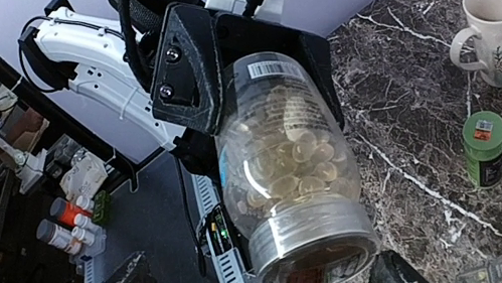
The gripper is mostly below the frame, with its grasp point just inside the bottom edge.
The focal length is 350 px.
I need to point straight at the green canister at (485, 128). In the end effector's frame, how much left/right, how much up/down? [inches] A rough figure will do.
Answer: Right by 9 inches and down by 3 inches
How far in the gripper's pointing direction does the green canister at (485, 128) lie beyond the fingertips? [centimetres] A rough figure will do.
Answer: 21 centimetres
